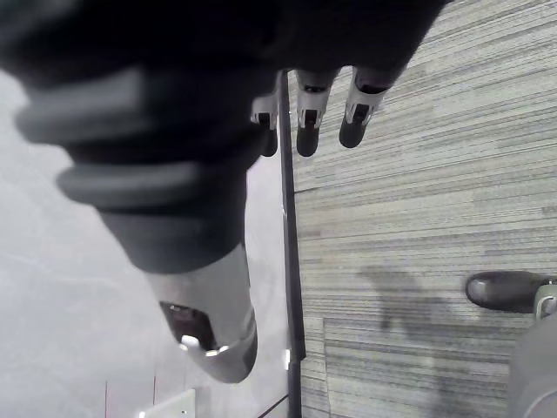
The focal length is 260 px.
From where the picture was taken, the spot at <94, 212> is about 12.2 inches away.
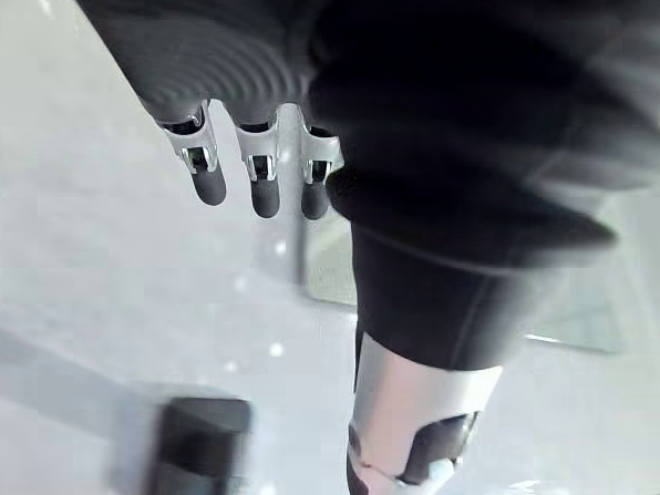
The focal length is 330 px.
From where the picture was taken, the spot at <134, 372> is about 8.0 inches away.
